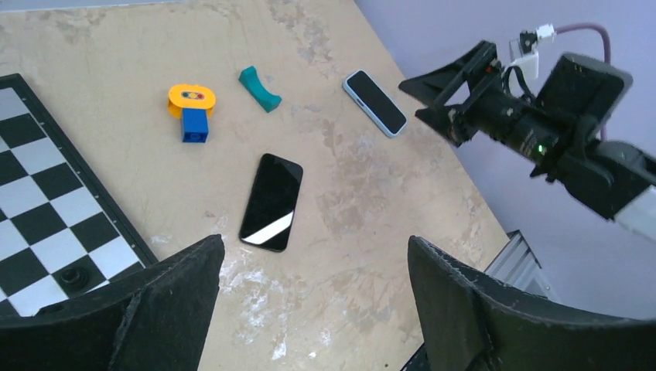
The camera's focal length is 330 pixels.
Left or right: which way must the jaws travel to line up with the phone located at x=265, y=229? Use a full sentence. Relative to the gripper, the phone located at x=265, y=229 is on the left.
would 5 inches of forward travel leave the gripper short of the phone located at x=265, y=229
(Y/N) Y
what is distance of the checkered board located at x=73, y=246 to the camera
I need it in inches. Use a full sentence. Relative to the camera, the checkered board sits at a depth of 13.9 inches.
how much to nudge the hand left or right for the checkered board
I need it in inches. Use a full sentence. With respect to the gripper tips, the lateral displacement of the checkered board is 10.6 inches left.
